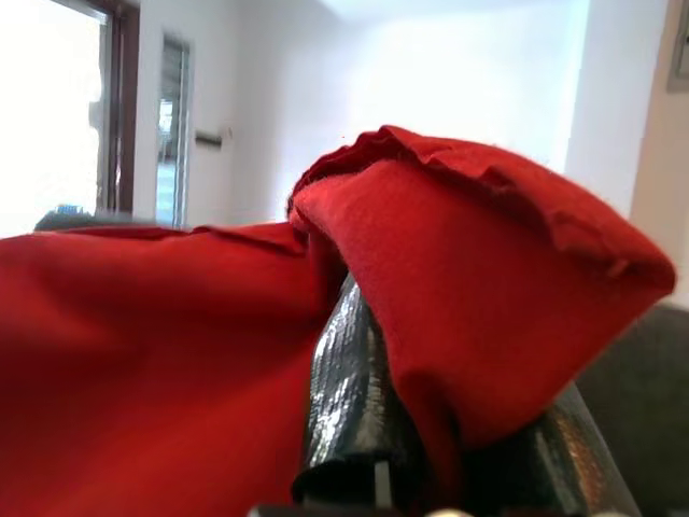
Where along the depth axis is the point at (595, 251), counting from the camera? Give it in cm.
7.0 centimeters

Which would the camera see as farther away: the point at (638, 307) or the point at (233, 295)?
the point at (233, 295)

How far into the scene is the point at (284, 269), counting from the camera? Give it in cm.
9.2 centimeters

